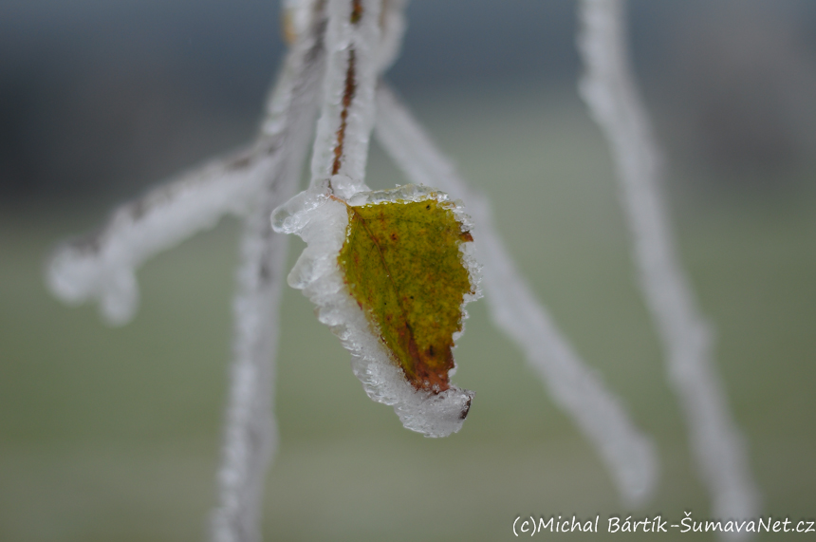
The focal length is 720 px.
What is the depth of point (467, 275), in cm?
9.5
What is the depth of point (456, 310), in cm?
9.5
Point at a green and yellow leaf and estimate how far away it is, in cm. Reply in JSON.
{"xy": [410, 282], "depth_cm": 9.6}
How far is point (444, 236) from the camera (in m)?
0.095
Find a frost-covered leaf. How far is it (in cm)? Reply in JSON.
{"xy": [365, 297], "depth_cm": 9.0}
